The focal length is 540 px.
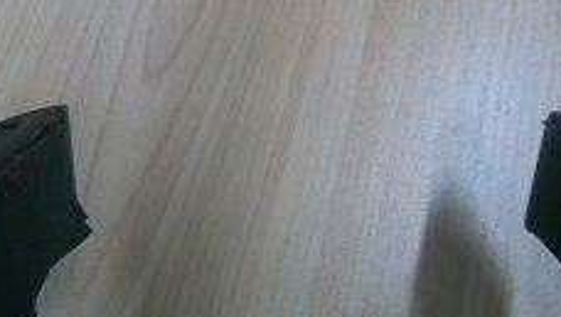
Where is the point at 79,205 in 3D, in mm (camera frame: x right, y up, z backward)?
(-39, -9, -103)

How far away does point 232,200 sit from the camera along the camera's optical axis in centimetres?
11.6

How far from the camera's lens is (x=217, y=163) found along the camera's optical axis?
0.12 meters

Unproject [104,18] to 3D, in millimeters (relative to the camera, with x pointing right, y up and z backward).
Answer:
(-43, 35, -128)

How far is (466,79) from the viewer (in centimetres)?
12.6

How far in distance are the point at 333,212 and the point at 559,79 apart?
6.3cm

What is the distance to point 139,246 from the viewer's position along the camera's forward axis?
0.11 metres

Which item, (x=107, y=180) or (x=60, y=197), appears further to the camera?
(x=107, y=180)

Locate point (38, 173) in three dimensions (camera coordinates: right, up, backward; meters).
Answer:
(-0.036, -0.002, -0.079)

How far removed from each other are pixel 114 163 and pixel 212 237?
28mm

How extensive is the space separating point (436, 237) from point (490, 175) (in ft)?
0.06

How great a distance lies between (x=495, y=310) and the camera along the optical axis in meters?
0.11

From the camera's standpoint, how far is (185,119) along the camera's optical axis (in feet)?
0.40

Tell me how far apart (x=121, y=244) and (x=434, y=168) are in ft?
0.23

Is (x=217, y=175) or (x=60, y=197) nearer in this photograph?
(x=60, y=197)

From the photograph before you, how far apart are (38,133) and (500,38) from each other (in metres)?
0.11

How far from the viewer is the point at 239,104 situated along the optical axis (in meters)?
0.12

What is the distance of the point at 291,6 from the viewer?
5.13 inches

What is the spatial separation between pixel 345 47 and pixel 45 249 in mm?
80

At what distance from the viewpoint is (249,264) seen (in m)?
0.11
